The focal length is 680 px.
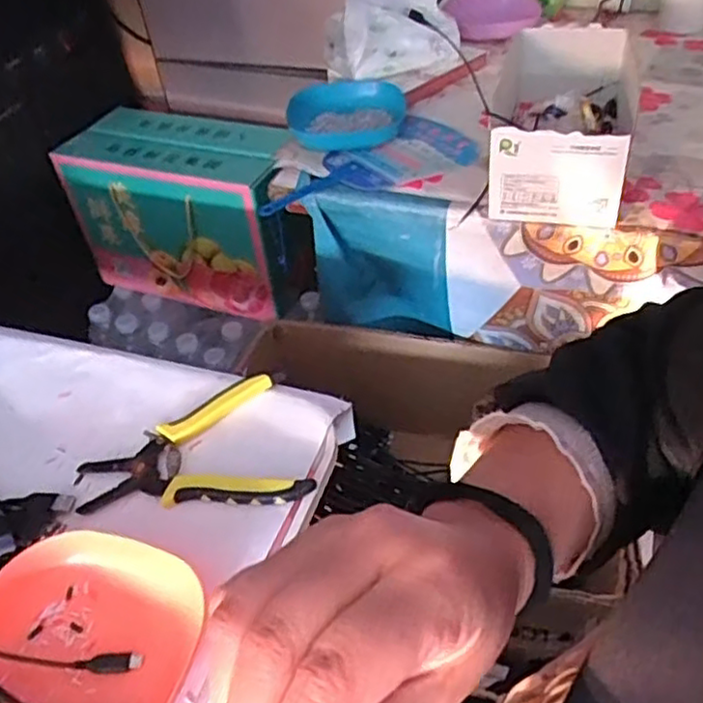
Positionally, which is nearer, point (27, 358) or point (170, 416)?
point (170, 416)

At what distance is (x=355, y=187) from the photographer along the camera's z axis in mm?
705

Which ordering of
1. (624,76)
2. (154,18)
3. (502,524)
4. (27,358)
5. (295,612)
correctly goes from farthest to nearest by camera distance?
1. (154,18)
2. (624,76)
3. (27,358)
4. (502,524)
5. (295,612)

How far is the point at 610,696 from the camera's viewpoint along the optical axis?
0.235 meters

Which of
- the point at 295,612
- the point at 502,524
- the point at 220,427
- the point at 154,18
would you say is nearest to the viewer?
the point at 295,612

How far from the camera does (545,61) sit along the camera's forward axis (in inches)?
29.52

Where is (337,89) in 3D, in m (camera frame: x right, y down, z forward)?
(-0.017, -0.312, 0.795)

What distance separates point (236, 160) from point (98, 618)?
0.652 m

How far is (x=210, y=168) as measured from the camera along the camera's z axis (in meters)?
0.921

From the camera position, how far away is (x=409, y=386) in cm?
85.4

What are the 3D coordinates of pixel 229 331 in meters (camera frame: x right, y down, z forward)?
(-0.181, -0.030, 1.021)

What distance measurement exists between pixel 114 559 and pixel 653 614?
0.322 m

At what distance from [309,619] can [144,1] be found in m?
0.967

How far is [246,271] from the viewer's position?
97.5cm

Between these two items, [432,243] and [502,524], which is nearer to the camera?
[502,524]

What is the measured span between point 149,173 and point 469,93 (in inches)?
16.78

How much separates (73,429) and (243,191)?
42.1 cm

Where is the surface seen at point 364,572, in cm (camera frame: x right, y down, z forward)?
(0.4, 6.4, 20.2)

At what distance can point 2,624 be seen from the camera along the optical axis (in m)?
0.425

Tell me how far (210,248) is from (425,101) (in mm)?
364

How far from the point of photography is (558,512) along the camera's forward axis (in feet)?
1.030

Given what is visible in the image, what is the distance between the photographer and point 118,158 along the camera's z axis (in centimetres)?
93.6

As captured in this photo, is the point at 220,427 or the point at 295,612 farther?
the point at 220,427
